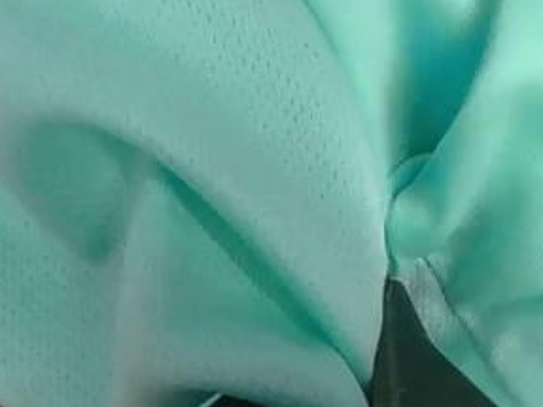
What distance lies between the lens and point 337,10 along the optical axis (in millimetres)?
113

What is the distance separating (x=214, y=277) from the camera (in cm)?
9.4

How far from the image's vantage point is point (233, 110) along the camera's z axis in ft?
0.32

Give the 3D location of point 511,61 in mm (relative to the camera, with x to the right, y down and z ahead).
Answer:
(40, -24, 121)

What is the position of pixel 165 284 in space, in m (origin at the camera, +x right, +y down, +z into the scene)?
(-0.013, 0.010, 0.092)

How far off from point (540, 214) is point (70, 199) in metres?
0.07

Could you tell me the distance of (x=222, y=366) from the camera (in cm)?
8.5

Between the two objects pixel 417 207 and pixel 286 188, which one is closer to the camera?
pixel 286 188

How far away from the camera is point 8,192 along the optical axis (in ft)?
0.34

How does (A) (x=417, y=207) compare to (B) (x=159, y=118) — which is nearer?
(B) (x=159, y=118)

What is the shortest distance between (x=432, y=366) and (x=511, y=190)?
0.137ft

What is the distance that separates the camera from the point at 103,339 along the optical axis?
103 mm

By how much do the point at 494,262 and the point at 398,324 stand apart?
25 millimetres

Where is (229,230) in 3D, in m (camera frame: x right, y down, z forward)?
(-0.005, 0.003, 0.096)

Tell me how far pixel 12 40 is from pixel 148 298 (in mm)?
39

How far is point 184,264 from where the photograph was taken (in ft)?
0.31

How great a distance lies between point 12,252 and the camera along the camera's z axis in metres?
0.10

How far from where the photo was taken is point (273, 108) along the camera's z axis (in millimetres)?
98

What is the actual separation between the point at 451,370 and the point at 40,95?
0.06 meters

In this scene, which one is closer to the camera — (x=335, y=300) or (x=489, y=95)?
(x=335, y=300)

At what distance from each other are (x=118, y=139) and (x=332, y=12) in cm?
3.7
